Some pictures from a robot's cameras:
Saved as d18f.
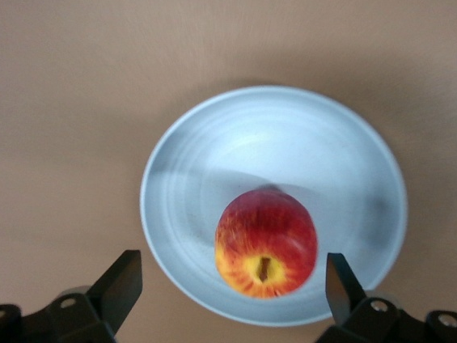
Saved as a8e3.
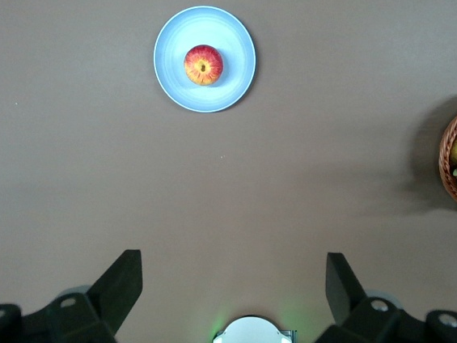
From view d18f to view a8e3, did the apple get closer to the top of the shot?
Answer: yes
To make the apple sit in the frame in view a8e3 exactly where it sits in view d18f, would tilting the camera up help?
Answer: yes
